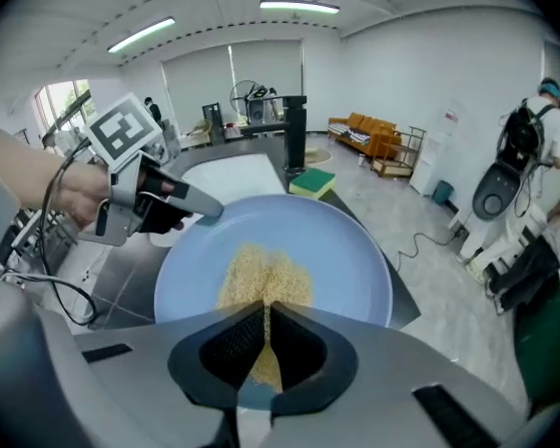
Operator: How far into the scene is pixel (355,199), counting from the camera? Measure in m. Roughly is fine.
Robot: 1.6 metres
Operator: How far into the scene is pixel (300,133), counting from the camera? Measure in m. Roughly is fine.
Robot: 0.3 metres
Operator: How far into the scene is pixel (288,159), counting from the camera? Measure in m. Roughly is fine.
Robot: 0.4 metres
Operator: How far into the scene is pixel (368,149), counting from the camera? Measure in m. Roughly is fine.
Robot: 2.2 metres
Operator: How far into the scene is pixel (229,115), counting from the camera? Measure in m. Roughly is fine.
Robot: 3.1 metres
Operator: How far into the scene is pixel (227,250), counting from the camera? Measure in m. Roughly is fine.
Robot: 0.2 metres
